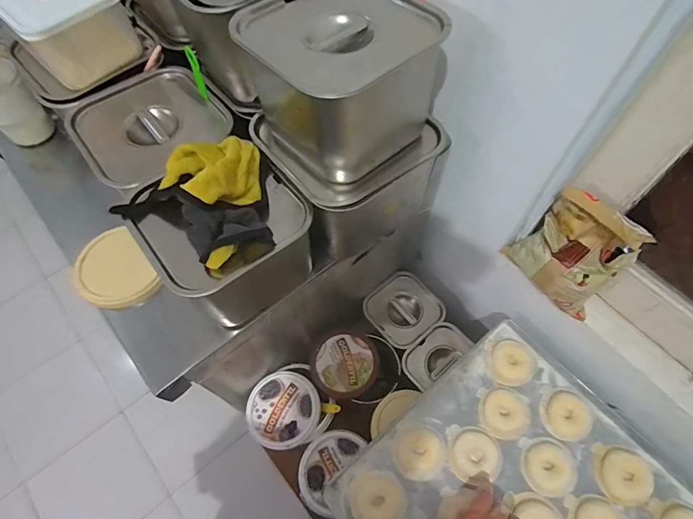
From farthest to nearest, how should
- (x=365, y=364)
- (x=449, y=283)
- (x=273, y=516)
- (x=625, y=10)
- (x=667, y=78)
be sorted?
(x=273, y=516), (x=449, y=283), (x=365, y=364), (x=667, y=78), (x=625, y=10)

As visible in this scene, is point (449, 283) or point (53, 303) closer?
point (449, 283)

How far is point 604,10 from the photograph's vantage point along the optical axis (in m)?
0.335

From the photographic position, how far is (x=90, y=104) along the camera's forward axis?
56.4 centimetres

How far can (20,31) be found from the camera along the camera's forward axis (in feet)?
1.588

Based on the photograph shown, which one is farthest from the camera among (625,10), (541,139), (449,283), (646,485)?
(449,283)

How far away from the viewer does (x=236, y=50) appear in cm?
47.6

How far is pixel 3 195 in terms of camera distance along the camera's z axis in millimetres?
1589

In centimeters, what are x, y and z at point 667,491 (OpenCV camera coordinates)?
(44.2, 32.0, 52.1)

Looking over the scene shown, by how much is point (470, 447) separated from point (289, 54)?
56.0cm

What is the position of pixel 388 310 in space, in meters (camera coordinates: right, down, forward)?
(0.089, 0.105, 0.812)

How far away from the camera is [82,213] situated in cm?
78.2

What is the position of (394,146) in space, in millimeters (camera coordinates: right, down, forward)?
(58, -132, 474)

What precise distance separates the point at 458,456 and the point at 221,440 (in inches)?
33.56

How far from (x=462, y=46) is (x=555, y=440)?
0.551 meters

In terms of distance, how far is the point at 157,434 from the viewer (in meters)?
1.240

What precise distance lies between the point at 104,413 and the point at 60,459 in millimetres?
153

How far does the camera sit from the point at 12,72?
2.058 feet

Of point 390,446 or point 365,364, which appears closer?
point 390,446

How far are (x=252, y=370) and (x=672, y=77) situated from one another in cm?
68.1

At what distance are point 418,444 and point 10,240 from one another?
1752 millimetres

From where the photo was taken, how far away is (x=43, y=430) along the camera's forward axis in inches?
48.11
